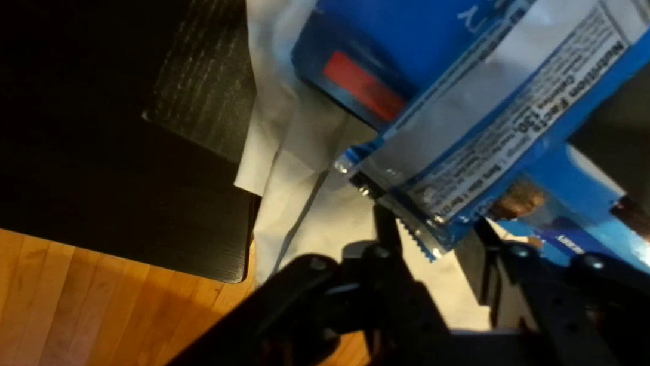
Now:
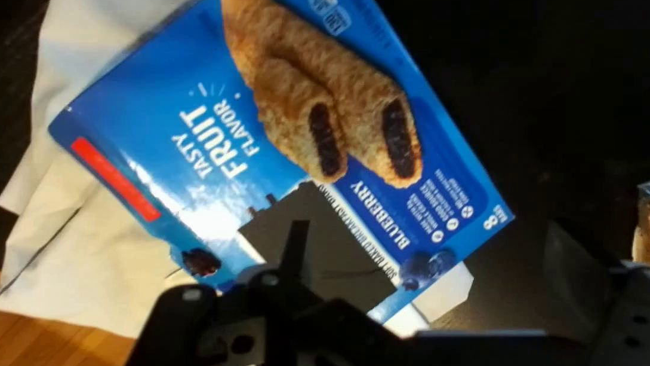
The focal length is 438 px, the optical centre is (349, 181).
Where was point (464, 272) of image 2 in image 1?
out of view
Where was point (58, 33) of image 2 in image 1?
out of view
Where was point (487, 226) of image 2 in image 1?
out of view
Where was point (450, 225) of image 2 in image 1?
out of view
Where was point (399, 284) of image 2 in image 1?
out of view
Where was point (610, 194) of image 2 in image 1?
out of view
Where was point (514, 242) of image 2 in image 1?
out of view
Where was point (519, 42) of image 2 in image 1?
out of view
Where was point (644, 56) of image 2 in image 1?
out of view
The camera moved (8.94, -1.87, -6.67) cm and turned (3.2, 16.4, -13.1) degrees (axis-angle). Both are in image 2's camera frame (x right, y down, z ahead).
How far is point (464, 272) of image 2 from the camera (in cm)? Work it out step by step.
In image 1: out of view, so can't triangulate
Estimated depth ≈ 31.5 cm
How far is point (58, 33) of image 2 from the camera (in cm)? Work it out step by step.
In image 1: out of view, so can't triangulate
Estimated depth ≈ 22.9 cm
